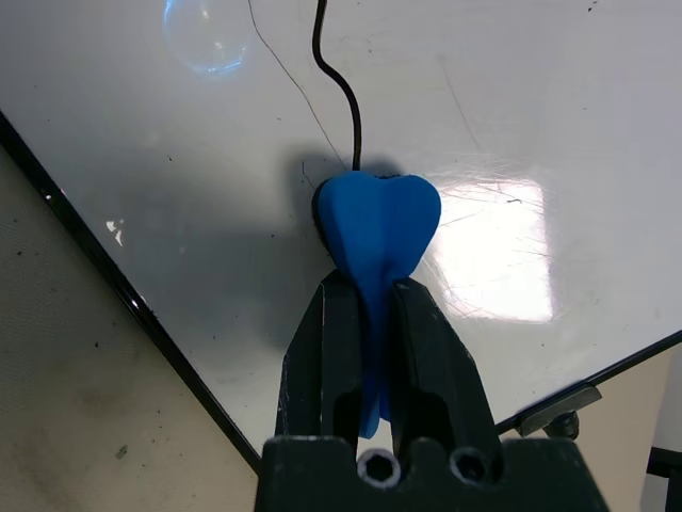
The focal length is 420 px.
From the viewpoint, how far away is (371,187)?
0.355 ft

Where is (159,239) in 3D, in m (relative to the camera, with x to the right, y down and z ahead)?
(-0.050, -0.005, 0.118)

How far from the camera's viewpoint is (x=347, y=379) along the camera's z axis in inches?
3.07

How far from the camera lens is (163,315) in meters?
0.125

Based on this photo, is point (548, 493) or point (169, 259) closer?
point (548, 493)

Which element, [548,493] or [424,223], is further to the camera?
[424,223]

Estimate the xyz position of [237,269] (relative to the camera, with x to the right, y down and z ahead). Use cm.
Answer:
(-3.0, 0.4, 12.6)

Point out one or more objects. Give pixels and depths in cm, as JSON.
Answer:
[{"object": "blue eraser", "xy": [378, 224], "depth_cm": 10.9}]

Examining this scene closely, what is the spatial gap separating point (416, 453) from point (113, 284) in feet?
0.317

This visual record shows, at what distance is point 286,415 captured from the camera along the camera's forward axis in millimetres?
73

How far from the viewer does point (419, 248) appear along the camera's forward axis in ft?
0.367

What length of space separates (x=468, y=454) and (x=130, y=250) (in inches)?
3.96

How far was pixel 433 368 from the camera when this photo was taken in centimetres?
8.2

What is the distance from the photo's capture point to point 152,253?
11.9 centimetres

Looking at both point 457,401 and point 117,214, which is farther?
point 117,214

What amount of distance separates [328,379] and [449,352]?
27mm

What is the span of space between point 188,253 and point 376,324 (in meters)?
0.058

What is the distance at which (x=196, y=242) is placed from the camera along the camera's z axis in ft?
0.395
